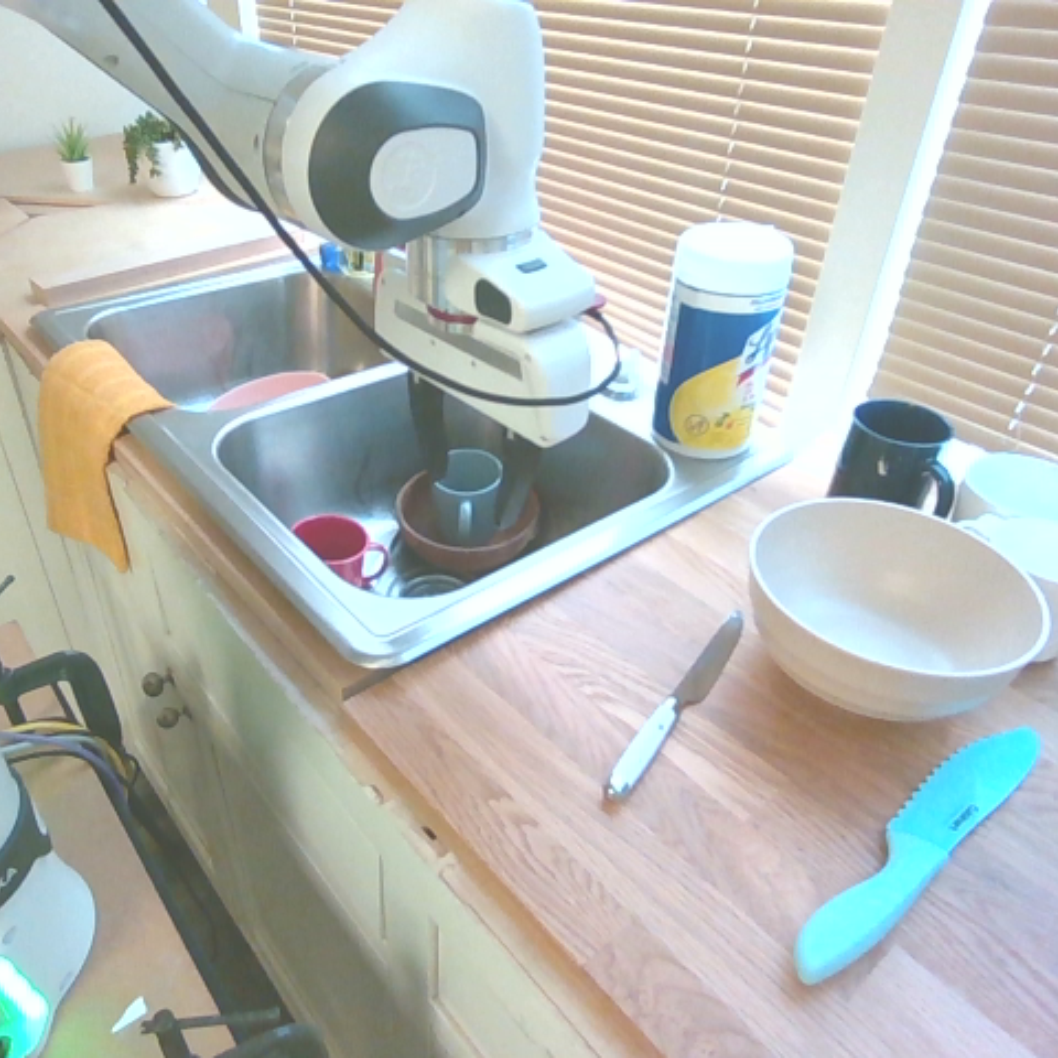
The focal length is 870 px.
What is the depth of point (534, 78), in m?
0.491
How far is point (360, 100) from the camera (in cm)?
43.3
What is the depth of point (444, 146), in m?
0.457
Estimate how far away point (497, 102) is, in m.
0.484
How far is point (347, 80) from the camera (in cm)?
44.0
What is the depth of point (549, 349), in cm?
53.0
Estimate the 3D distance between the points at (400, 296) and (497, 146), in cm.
16.6
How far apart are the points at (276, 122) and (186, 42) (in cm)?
7.1
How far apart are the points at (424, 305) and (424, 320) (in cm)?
1.2
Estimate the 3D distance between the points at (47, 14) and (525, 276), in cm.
28.0
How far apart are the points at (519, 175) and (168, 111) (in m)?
0.205
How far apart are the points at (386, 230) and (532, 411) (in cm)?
15.6
